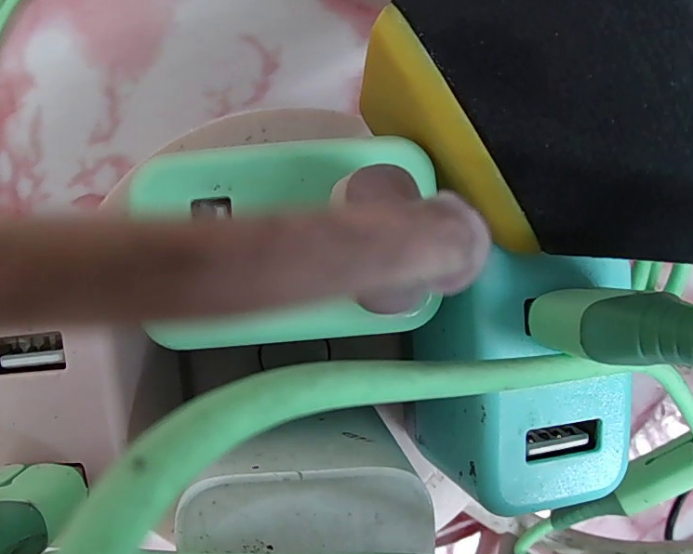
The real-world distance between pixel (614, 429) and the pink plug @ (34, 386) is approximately 3.3 inches.
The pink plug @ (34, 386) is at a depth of 3.1 inches.
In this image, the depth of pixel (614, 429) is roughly 3.4 inches.
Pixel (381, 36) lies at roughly 2.8 inches from the camera.
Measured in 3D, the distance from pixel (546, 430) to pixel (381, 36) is 2.3 inches.
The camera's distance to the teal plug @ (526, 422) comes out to 3.3 inches.
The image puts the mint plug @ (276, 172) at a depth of 3.1 inches.
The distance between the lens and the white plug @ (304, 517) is 2.7 inches.
